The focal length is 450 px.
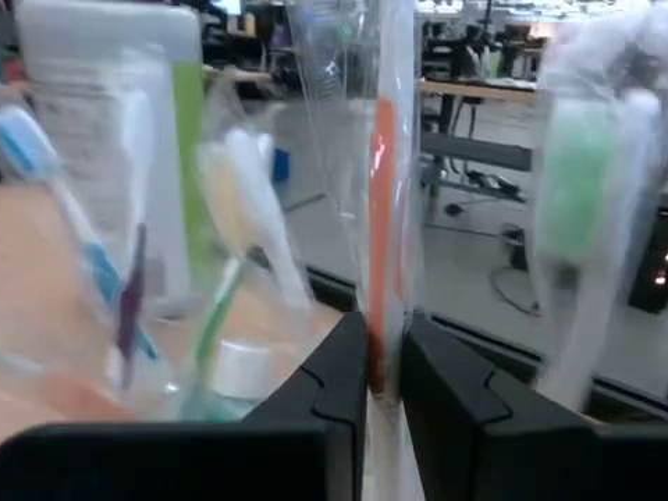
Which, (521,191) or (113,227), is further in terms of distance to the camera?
(521,191)

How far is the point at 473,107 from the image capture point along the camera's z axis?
9.653 feet

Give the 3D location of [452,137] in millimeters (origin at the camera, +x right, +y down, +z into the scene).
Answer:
(666, -634, 2508)

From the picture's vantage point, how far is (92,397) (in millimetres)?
270

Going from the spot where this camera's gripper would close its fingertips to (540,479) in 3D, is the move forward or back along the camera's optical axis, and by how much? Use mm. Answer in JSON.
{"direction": "back", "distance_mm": 65}

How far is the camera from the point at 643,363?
1.65 m

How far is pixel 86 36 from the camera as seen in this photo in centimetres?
25.0

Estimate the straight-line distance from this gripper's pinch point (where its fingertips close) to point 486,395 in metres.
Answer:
0.05

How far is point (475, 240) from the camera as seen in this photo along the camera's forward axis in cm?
256.0

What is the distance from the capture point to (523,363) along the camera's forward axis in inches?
11.63

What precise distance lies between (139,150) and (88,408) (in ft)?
0.51

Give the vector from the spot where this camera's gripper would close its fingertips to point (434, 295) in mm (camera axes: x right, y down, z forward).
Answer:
(437, 182, 1885)

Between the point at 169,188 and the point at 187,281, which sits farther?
the point at 187,281

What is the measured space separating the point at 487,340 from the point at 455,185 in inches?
99.79

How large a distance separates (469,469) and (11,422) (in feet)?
0.93

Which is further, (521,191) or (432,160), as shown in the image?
(432,160)

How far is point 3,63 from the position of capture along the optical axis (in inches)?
72.13

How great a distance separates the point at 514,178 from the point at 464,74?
0.65m

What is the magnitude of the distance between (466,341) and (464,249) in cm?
221.0

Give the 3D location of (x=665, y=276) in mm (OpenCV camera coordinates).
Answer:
(1443, 112, 1924)

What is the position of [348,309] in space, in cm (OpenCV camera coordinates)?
(1.2, 4.8, 36.3)

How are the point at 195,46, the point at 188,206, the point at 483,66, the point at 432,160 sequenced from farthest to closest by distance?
the point at 432,160 → the point at 483,66 → the point at 188,206 → the point at 195,46

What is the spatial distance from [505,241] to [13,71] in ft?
8.28

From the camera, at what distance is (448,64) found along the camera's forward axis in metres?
2.59

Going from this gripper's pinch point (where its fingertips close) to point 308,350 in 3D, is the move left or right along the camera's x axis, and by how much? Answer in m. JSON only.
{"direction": "left", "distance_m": 0.030}

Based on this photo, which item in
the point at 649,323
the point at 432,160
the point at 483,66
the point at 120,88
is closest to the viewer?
the point at 120,88

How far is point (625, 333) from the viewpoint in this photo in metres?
1.81
